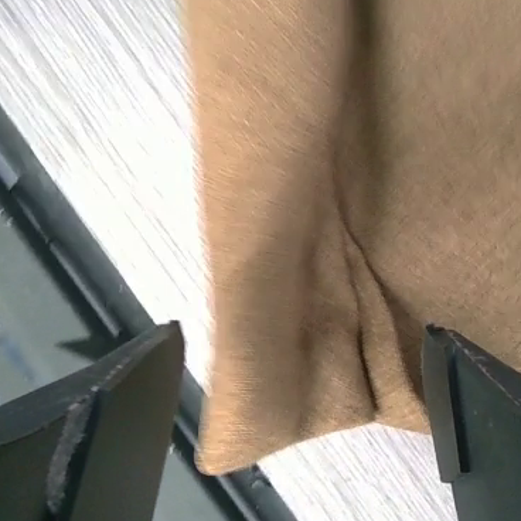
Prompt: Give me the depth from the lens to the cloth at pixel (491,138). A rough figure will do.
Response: 18cm

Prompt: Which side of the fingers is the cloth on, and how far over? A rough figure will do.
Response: right: 6cm

